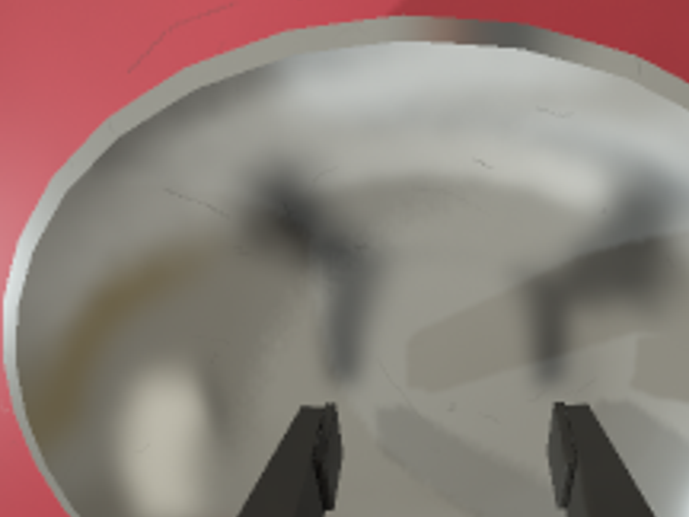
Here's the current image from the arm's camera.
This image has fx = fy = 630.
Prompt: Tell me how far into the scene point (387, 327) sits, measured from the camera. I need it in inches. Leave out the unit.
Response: 4.9

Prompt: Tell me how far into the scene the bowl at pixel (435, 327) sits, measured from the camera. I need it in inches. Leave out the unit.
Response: 4.9

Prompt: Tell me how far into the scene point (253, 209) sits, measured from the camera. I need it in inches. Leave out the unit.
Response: 4.4

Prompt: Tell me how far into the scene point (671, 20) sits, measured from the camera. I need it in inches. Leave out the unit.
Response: 3.6

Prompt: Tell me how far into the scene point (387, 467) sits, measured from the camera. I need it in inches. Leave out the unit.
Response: 5.7

